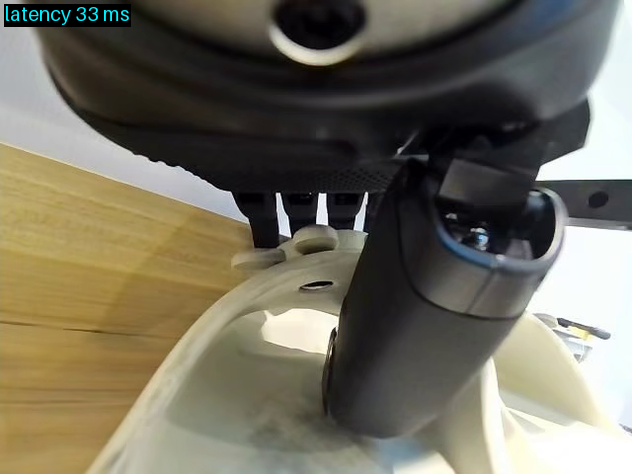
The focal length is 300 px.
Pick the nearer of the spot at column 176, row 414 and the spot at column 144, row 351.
spot at column 176, row 414

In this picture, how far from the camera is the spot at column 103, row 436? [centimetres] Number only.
14.2

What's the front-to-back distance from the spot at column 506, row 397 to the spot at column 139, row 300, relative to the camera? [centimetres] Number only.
2.6

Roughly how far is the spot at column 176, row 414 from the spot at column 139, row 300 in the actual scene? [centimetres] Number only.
9.5

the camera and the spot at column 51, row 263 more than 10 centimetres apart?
yes

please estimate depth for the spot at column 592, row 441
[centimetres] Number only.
12.3

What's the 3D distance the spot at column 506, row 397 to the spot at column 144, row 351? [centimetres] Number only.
19.1

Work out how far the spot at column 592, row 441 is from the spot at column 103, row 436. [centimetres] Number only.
21.9

